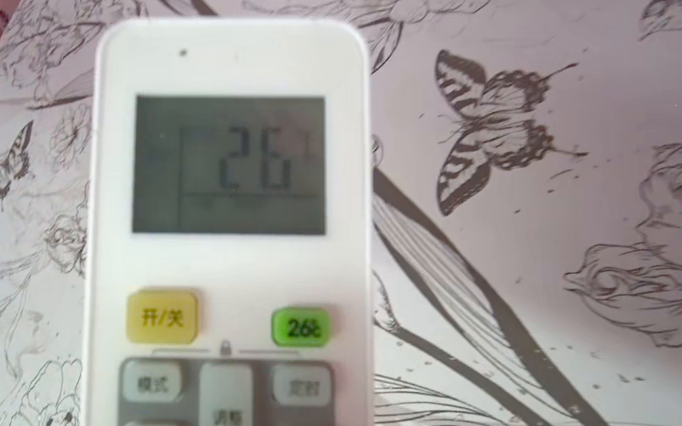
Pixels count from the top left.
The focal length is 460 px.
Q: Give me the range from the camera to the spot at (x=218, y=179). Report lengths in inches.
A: 3
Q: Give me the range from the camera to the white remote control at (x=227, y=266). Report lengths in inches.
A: 3
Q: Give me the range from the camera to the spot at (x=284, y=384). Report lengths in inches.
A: 3
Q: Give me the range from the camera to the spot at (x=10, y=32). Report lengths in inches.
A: 18
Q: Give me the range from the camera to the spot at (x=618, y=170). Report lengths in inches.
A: 10
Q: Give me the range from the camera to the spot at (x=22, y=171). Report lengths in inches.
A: 15
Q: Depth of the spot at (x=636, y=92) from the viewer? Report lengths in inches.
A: 11
